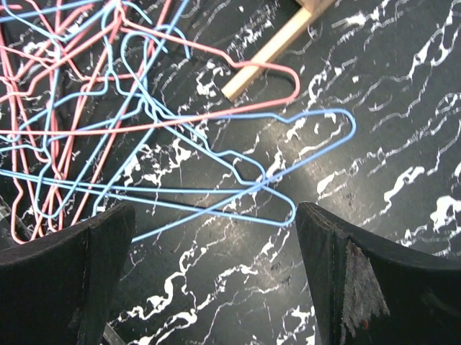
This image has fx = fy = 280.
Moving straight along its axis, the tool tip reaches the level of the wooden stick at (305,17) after 23.5 centimetres.
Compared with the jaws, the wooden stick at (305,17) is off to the right.
